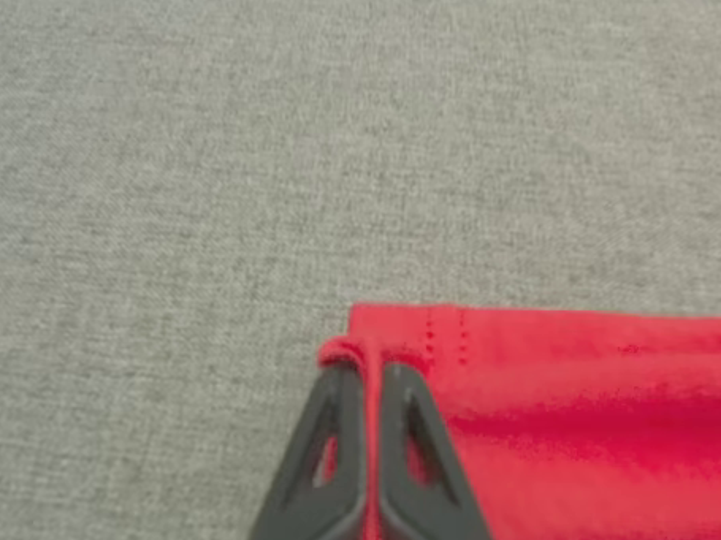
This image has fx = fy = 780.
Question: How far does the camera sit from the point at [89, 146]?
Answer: ~17.0 centimetres

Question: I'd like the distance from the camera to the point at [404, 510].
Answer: ~7.7 centimetres

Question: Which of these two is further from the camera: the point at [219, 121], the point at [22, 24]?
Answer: the point at [22, 24]

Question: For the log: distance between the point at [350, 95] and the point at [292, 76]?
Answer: ~1.6 centimetres

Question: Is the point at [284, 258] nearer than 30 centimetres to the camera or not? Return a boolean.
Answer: true

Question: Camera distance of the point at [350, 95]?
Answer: ~18.8 centimetres

